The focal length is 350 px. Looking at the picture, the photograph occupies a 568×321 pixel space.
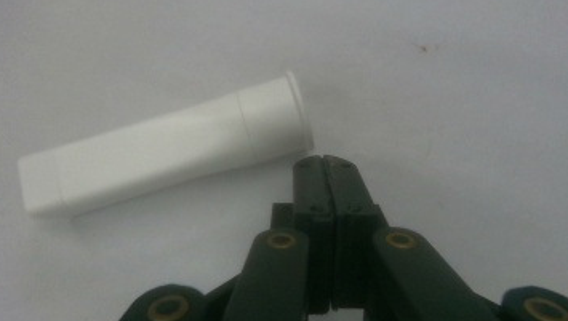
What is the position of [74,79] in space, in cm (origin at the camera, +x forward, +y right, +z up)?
(14.4, -8.6, 3.4)

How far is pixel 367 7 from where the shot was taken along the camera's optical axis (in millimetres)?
146

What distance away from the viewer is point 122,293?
117 millimetres

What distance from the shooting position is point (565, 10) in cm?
14.0

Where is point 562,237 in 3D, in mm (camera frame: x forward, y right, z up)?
(112, 92, -25)

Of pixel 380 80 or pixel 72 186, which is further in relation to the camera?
pixel 380 80

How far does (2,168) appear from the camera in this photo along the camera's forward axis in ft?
0.439

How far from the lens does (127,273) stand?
0.389 feet

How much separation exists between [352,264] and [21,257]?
118mm

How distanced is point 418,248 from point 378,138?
2.61 inches

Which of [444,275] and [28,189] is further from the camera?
[28,189]

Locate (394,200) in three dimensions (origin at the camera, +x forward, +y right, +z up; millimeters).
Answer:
(120, 38, -14)

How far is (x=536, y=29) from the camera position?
138 millimetres

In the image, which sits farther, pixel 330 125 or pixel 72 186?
pixel 330 125

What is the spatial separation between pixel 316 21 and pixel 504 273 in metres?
0.117

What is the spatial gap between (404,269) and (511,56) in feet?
0.387

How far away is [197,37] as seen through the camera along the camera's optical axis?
147 mm

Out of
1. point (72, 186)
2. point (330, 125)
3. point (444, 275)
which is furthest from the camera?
point (330, 125)

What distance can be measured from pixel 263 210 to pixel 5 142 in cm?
10.6

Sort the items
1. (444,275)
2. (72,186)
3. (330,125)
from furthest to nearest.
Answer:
(330,125)
(72,186)
(444,275)

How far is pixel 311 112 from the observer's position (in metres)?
0.133

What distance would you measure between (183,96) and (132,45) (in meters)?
0.035

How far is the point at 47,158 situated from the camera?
113mm
